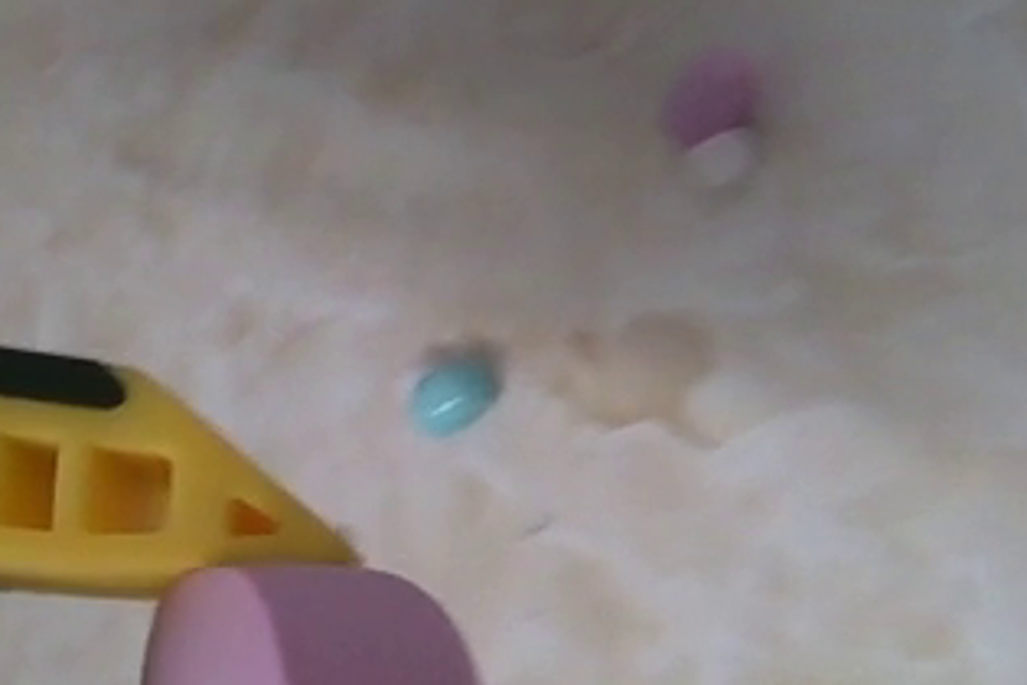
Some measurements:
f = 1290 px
- Can you estimate how wide the light blue earbud at (454, 396) actually is?
- around 0.021 m
- Guess how far the pink earbud at (718, 109) is from the lens.
- around 0.258 m
- What's the distance from my viewpoint to the light blue earbud at (454, 396)?
- around 0.305 m
